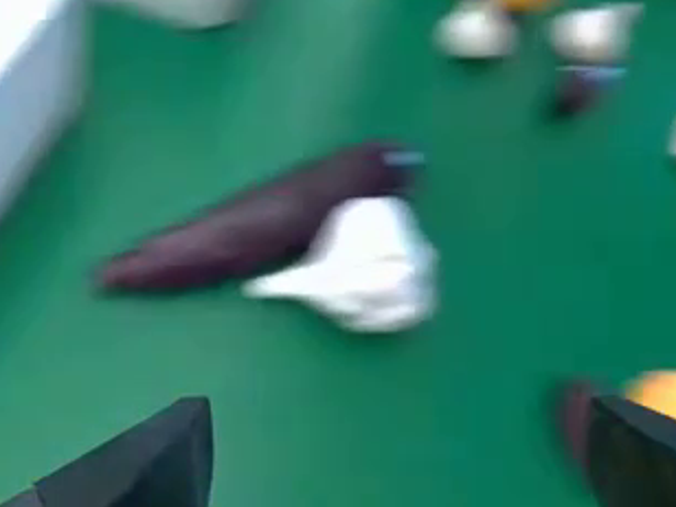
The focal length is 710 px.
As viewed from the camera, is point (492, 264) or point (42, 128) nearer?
point (42, 128)

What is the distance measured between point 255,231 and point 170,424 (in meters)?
0.241

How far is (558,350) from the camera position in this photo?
37.1 cm

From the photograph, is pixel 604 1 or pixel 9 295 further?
pixel 604 1

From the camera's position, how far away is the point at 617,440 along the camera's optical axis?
9.5 cm

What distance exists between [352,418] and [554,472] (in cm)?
10.2

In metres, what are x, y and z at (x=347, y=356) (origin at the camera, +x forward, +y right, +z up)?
(0.340, 0.005, -0.050)

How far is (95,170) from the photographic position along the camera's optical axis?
359mm

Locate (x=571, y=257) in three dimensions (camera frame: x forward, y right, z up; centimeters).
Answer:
(40.4, 13.2, -0.3)

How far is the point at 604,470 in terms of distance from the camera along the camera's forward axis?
9.9cm

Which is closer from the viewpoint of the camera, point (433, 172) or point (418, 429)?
point (418, 429)

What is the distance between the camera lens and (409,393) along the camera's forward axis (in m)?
0.338

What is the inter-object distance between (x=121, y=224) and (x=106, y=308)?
0.045 meters

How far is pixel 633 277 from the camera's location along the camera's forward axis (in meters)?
0.407

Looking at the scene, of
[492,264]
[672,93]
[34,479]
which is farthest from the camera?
[672,93]

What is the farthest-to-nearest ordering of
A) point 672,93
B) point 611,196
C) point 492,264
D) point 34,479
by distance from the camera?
point 672,93
point 611,196
point 492,264
point 34,479

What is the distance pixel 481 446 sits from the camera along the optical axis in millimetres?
333

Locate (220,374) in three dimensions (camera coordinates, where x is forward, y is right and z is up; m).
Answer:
(0.321, -0.054, -0.055)

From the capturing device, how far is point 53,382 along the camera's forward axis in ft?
0.989

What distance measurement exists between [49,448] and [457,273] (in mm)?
217

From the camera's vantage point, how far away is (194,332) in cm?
32.8

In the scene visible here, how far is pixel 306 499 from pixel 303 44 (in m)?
0.267

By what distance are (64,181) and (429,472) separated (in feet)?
0.737
